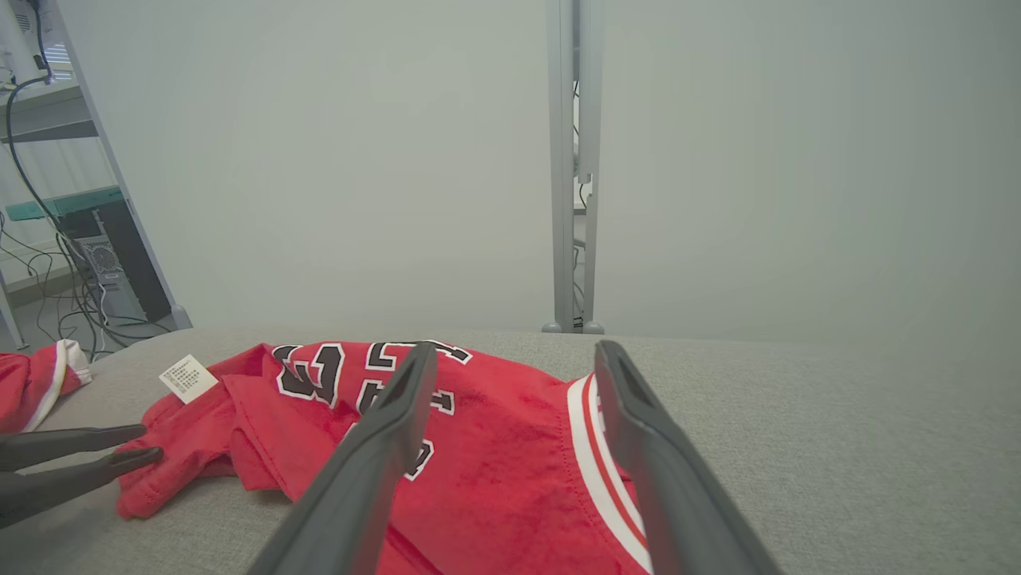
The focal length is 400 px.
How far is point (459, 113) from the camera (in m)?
0.623
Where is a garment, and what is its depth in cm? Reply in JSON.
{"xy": [515, 500], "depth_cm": 16.1}
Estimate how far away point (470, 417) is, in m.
0.181
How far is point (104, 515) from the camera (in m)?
0.220
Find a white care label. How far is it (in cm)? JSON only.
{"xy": [186, 378], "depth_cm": 27.5}
